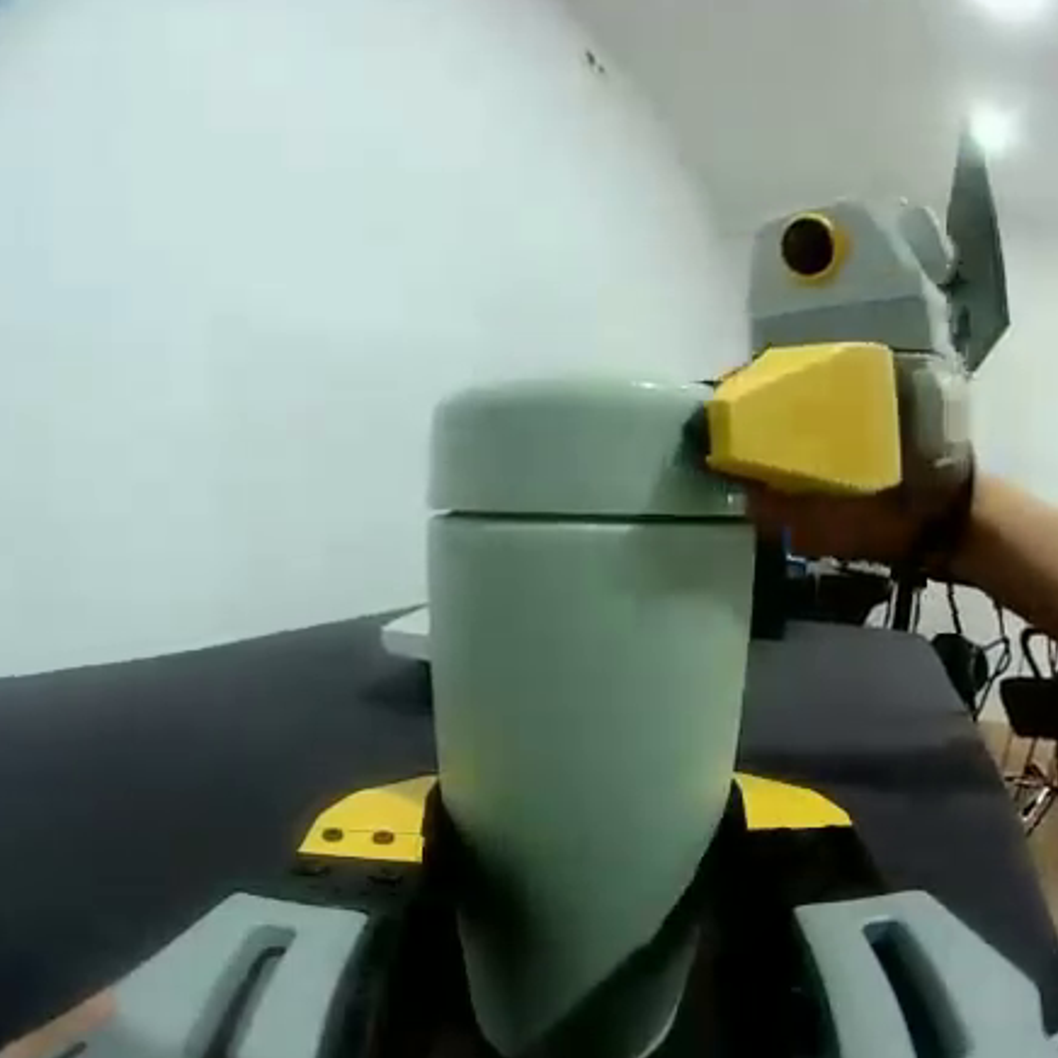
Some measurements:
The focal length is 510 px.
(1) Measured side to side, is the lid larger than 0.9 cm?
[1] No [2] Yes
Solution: 2
